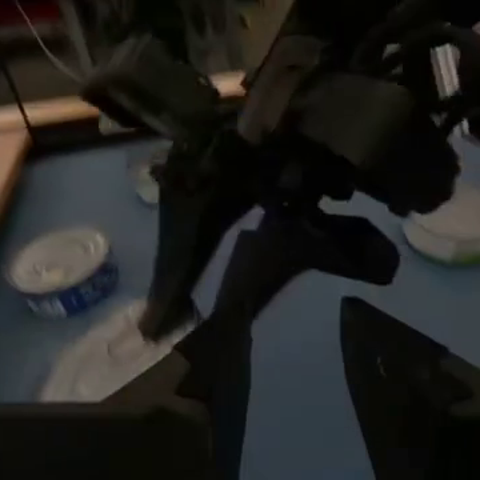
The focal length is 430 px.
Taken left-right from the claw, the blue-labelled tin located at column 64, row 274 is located 167 mm left.
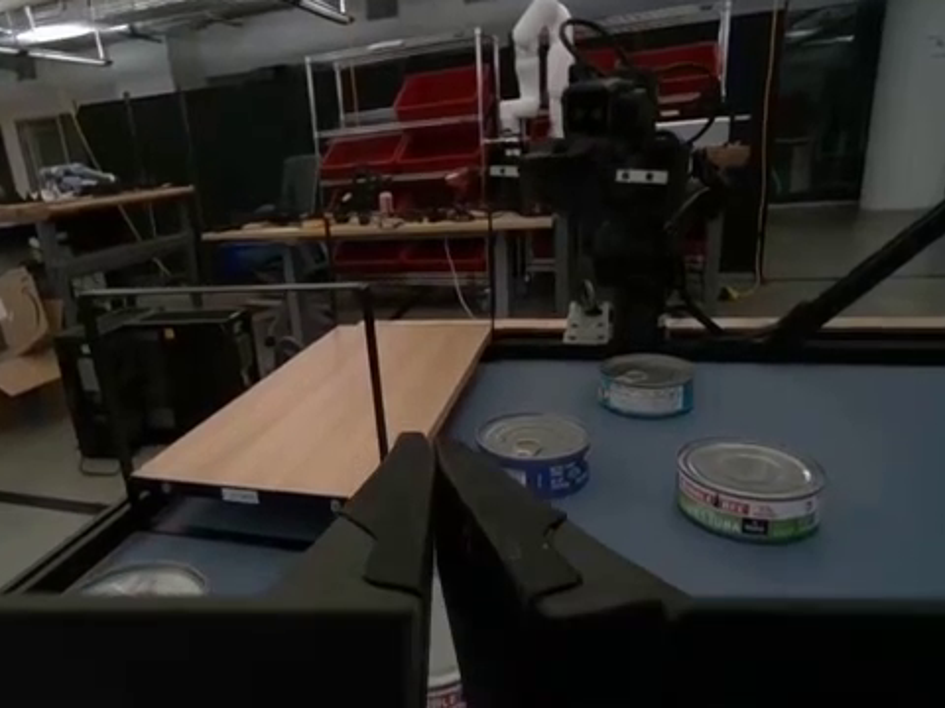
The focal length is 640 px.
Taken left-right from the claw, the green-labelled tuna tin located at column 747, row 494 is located 209 mm right.
